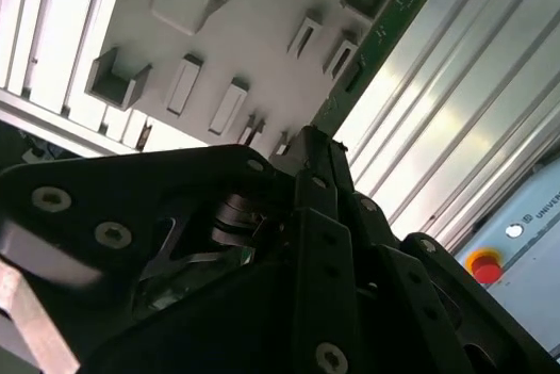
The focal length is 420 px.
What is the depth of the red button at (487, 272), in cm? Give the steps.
Actual span: about 3.0 cm
Opposite edges: (480, 257), (492, 282)
Span in pixels = sqrt((492 - 480)^2 + (282 - 257)^2) = 28 px
Distance = focal length * actual span / span in pixels = 420 * 3.0 / 28 = 45.0 cm
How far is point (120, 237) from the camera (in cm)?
7.5
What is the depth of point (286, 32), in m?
0.37
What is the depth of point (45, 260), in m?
0.07
